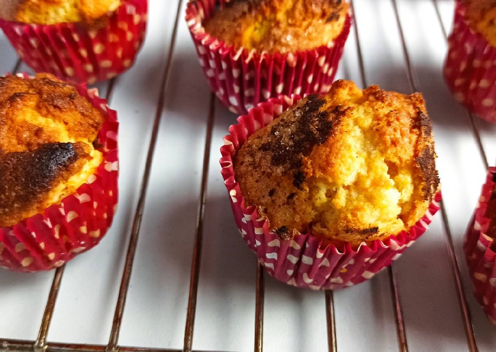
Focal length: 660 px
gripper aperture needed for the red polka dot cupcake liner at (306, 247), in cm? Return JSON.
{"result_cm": 6.0}
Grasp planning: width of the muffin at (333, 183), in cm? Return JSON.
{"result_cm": 6.3}
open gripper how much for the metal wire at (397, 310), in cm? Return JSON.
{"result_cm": 0.2}
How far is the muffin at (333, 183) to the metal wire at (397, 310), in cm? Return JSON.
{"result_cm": 5.3}
